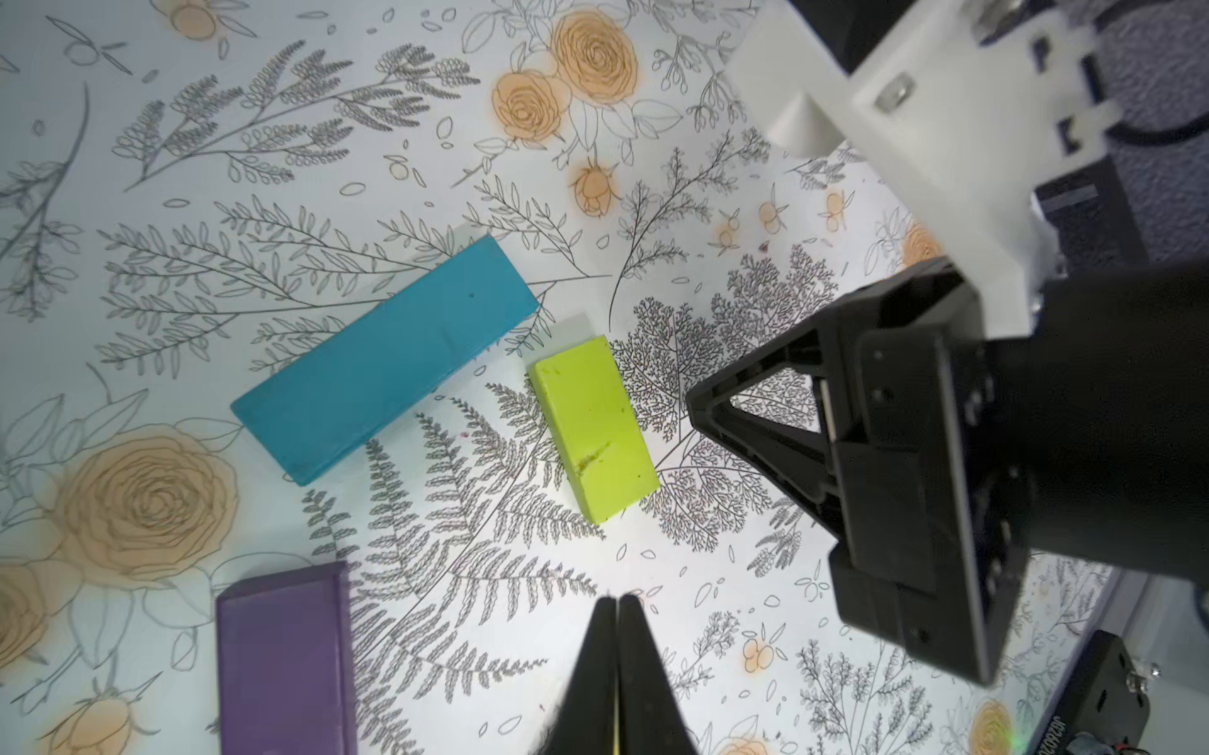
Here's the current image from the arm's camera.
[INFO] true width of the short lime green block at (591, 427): 31 millimeters.
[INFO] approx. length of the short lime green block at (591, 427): 58 millimeters.
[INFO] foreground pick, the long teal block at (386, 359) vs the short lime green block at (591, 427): The long teal block.
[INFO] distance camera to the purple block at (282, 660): 119 millimeters.
